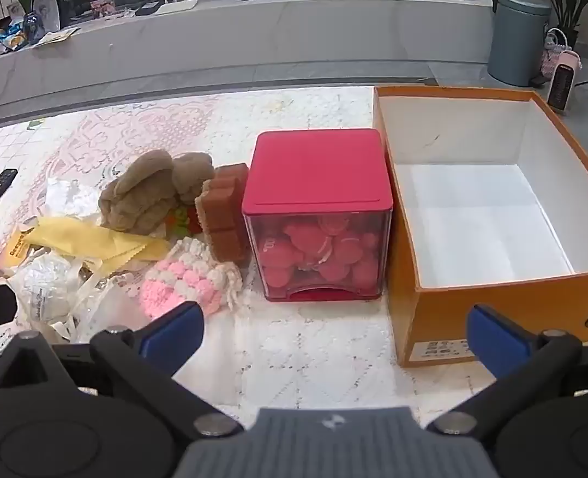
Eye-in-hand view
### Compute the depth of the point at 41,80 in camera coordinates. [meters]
The camera is 1.816 m from the point at 41,80.

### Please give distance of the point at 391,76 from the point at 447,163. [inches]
approx 49.3 in

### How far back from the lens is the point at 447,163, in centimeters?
Somewhere near 50.8 cm.

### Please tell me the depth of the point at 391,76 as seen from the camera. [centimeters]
About 159.7 cm.

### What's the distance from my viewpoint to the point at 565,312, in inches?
Close to 10.5 in.

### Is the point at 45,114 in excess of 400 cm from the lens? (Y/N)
N.

